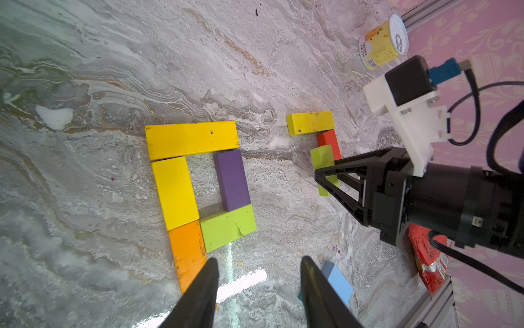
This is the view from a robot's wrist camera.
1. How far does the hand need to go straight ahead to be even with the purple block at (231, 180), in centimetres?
11.0 centimetres
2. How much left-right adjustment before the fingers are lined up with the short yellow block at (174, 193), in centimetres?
8.0 centimetres to the left
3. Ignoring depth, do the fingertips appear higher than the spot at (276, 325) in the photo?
yes
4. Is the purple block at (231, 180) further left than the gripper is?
yes
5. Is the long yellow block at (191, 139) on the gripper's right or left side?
left
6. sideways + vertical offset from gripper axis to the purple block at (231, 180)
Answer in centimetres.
3.1 centimetres to the left, 2.1 centimetres down
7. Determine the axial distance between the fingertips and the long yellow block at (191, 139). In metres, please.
0.113 metres
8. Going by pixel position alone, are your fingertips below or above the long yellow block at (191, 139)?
below
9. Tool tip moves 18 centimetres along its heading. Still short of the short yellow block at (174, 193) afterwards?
no
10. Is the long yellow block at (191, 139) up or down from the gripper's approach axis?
up
